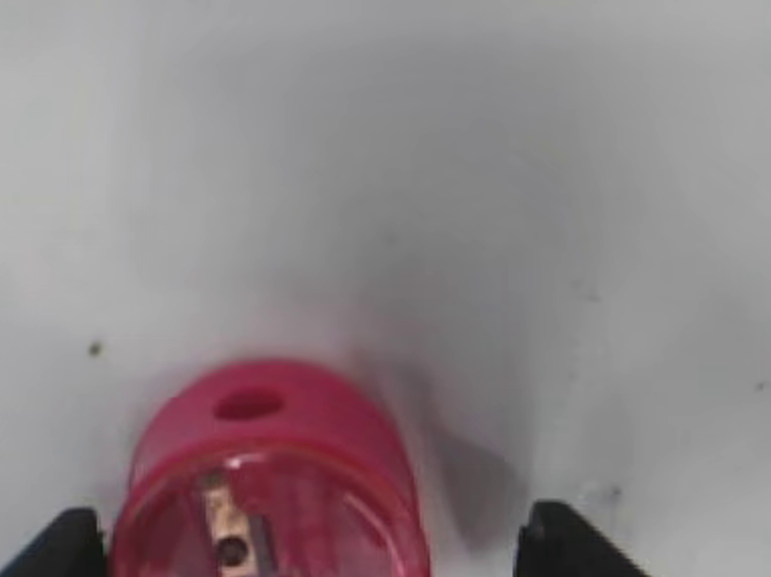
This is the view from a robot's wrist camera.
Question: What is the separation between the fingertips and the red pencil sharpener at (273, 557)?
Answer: 1.4 centimeters.

